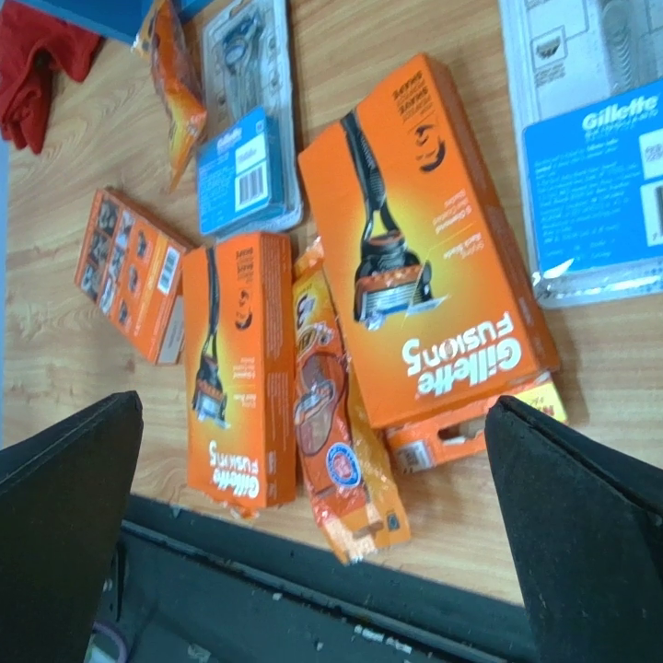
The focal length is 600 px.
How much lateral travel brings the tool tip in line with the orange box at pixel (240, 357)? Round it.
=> Left 5 cm.
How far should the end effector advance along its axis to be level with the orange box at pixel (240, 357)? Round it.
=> Approx. 15 cm.
